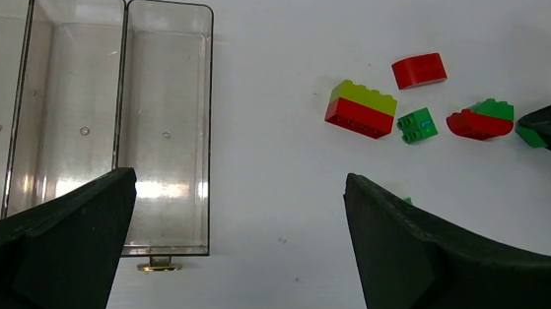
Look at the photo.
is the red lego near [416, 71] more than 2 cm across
Yes
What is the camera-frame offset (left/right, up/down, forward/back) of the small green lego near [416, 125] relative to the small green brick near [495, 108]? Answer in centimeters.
9.6 cm left, then 1.9 cm down, then 1.6 cm back
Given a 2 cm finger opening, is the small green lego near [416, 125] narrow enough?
No
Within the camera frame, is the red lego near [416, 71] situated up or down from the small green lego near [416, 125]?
Up
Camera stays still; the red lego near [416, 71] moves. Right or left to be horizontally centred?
Left
